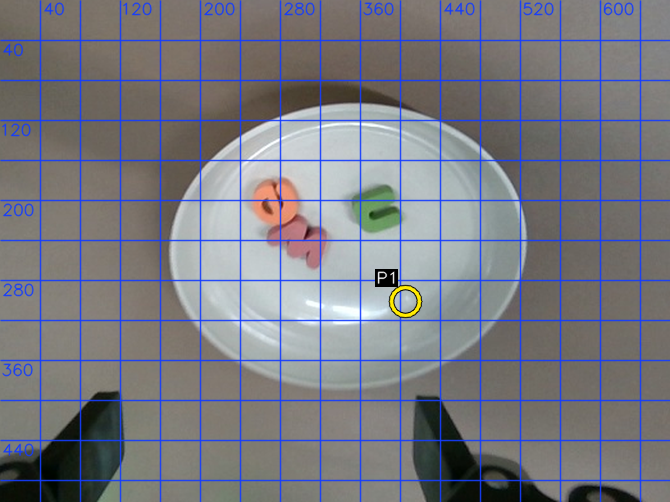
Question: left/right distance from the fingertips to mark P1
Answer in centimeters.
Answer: right by 7.6

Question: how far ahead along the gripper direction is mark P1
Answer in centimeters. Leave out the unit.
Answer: 15.4

